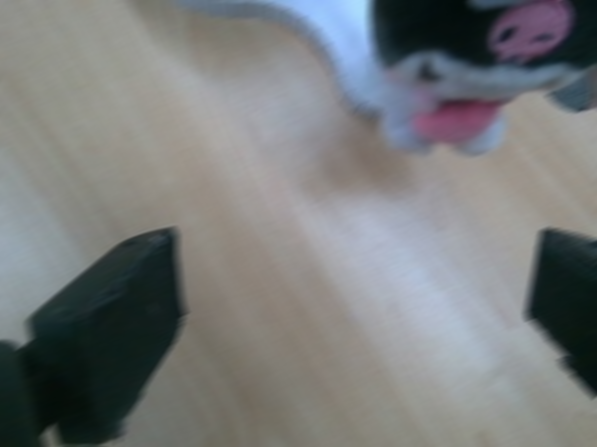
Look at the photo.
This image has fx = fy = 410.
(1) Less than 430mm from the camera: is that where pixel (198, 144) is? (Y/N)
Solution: Y.
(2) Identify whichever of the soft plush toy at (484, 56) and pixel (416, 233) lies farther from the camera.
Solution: pixel (416, 233)
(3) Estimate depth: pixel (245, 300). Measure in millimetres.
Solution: 227
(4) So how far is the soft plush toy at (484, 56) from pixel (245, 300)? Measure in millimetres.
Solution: 168
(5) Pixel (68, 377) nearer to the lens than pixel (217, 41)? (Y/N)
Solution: Y.
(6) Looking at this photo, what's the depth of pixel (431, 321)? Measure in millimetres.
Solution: 230
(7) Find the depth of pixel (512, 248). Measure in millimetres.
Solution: 234
